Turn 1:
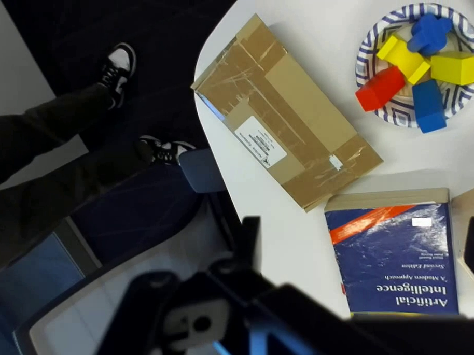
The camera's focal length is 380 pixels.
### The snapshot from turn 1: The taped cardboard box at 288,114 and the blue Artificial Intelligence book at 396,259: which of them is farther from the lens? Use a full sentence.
Ranking the taped cardboard box at 288,114 and the blue Artificial Intelligence book at 396,259 by depth, the farther comes out as the blue Artificial Intelligence book.

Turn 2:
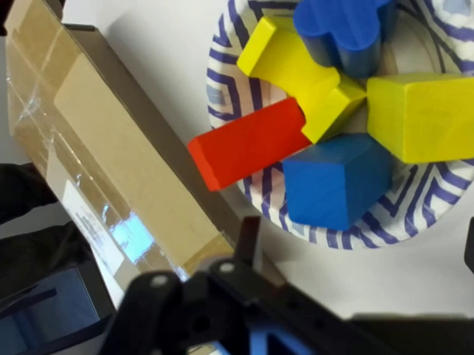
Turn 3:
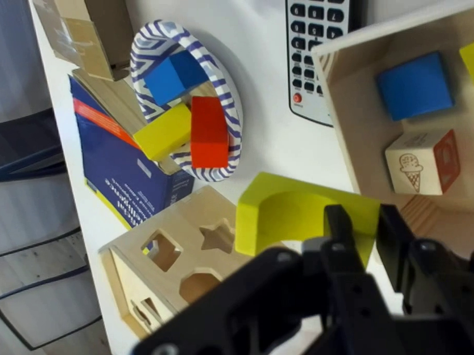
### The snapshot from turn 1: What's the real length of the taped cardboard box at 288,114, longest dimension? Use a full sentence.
In real life, the taped cardboard box at 288,114 is about 25.6 cm long.

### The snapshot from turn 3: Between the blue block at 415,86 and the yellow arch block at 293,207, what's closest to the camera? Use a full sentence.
Of the blue block at 415,86 and the yellow arch block at 293,207, the camera is closer to the yellow arch block.

